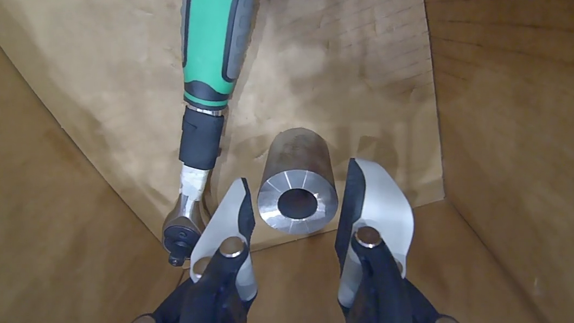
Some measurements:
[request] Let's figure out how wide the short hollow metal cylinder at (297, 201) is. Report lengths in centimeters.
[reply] 3.3 cm.
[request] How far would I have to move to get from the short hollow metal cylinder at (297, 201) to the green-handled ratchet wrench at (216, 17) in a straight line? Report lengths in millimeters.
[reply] 89 mm.
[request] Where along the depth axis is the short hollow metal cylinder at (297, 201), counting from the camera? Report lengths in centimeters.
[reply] 13.0 cm.
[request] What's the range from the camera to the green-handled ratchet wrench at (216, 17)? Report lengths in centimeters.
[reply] 10.8 cm.
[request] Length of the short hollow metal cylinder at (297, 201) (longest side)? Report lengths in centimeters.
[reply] 6.0 cm.
